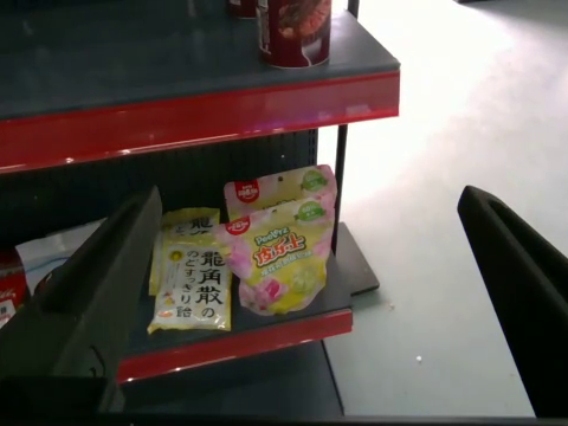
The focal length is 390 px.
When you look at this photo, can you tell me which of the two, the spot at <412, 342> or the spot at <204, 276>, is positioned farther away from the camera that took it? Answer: the spot at <412, 342>
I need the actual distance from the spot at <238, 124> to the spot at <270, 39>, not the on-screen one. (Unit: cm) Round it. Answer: 8 cm
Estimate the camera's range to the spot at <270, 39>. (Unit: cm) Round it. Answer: 33 cm
